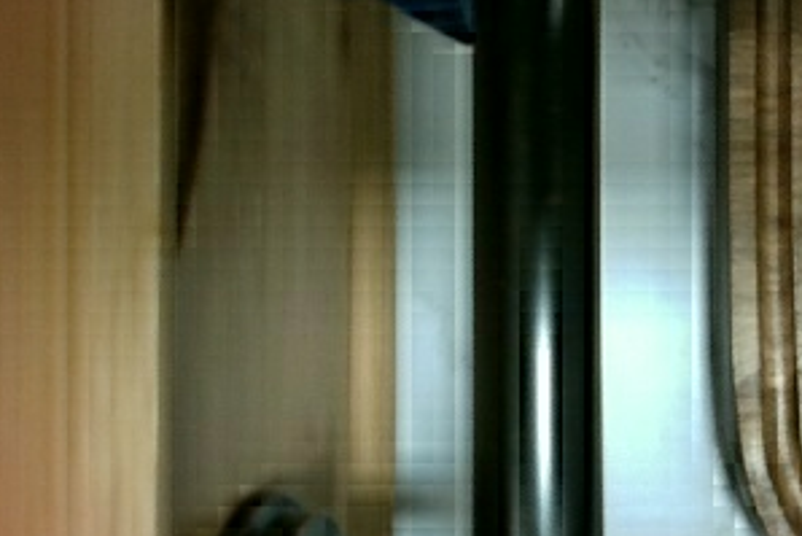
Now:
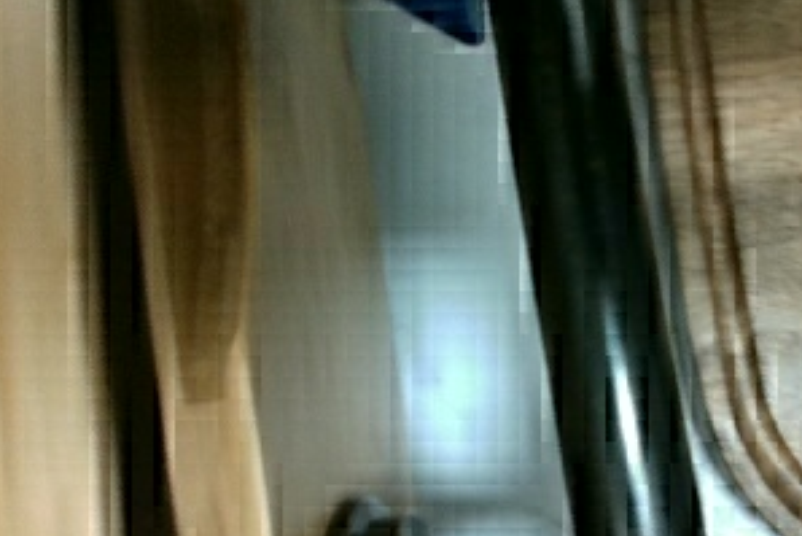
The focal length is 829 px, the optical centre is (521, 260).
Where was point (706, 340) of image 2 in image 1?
[747, 371]
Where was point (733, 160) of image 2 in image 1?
[799, 190]
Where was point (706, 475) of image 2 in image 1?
[724, 504]
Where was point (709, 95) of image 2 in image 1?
[785, 122]
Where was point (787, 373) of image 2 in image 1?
out of view
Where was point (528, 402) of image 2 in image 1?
hidden
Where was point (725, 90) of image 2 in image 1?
out of view
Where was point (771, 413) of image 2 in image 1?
out of view
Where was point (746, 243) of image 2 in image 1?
out of view
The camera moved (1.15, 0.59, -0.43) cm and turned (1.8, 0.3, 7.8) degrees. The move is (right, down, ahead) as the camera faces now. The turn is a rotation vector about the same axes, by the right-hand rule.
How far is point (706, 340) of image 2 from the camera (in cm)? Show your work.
Same point in image 1: (747, 371)
Lens distortion: small
Corrected for the turn = (747, 371) rotated by (-1.8, -0.3, -7.8) degrees = (758, 366)
Parallax in x = 758 - 706 = 52 px
Pixels from centre = 758 - 521 = 237 px
Depth = (focal length * move right - pixels from centre * move ahead) / parallax = (829 * 1.15 - 237 * (-0.43)) / 52 = (953.35 - (-101.91)) / 52 = 1055.26 / 52 = 20.3 cm
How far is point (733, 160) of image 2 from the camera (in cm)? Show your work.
Same point in image 1: (799, 190)
Lens distortion: small
Corrected for the turn = (799, 190) rotated by (-1.8, -0.3, -7.8) degrees = (783, 180)
Parallax in x = 783 - 733 = 50 px
Pixels from centre = 783 - 521 = 262 px
Depth = (focal length * move right - pixels from centre * move ahead) / parallax = (829 * 1.15 - 262 * (-0.43)) / 50 = (953.35 - (-112.66)) / 50 = 1066.01 / 50 = 21.3 cm
